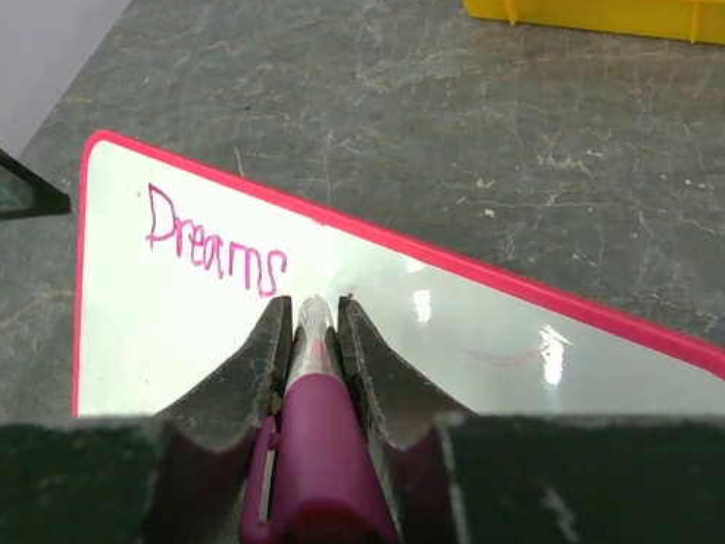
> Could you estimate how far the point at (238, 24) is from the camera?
about 604 millimeters
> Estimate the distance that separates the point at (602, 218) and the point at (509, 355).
about 218 millimeters
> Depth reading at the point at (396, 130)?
about 457 millimeters
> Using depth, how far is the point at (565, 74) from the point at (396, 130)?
about 129 millimeters
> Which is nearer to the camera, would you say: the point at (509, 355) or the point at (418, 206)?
the point at (509, 355)
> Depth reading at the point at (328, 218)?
about 218 millimeters
